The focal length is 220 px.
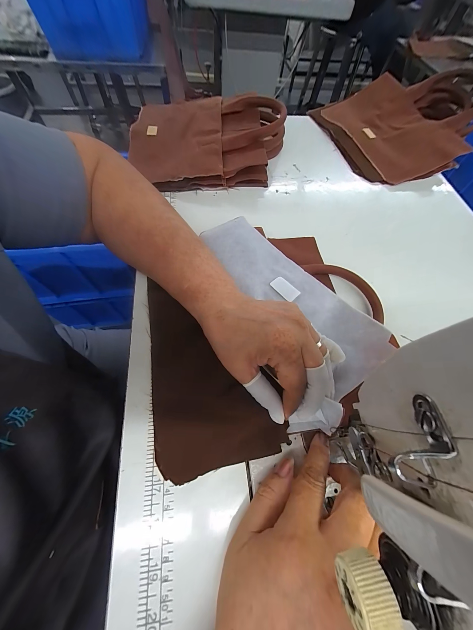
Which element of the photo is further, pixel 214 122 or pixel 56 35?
pixel 56 35

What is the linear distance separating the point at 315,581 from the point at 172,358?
0.587ft

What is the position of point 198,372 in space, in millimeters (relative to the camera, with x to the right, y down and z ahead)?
(-38, 57, 216)

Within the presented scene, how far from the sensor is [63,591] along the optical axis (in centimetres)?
25.0

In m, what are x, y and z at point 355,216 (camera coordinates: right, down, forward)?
(0.207, -0.171, 0.377)

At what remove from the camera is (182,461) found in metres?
0.185

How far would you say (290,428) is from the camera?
0.202 metres

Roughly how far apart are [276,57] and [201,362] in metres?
1.863

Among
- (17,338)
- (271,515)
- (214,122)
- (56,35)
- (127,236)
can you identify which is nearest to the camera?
(271,515)

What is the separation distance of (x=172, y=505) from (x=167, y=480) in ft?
0.057

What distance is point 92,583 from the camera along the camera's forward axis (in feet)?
0.847

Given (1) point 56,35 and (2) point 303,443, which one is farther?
(1) point 56,35

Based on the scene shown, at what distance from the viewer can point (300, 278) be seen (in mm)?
256

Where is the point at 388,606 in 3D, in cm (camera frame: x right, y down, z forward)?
(4.7, 9.0, 6.7)

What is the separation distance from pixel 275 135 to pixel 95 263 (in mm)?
465

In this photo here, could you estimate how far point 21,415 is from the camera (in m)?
0.185

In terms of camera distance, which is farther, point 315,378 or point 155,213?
point 155,213

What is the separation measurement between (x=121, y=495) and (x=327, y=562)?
5.99 inches

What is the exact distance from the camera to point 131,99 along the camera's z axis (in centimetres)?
160.8

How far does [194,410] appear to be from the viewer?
0.660 feet

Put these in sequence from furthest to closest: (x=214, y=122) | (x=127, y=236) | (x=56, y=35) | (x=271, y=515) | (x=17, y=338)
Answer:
(x=56, y=35)
(x=214, y=122)
(x=127, y=236)
(x=17, y=338)
(x=271, y=515)

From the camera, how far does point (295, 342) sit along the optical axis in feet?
0.529

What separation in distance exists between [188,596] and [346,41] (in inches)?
113.55
